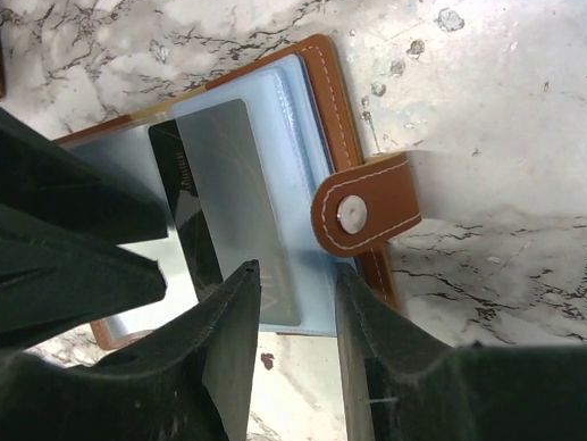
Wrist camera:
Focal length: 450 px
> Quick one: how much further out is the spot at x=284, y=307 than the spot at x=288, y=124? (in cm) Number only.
2.5
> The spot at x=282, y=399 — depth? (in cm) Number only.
20.5
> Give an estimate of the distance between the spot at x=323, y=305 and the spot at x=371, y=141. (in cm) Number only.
5.9
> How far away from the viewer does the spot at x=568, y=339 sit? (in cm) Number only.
12.2
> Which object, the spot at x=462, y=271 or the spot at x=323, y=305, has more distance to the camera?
spot at x=323, y=305
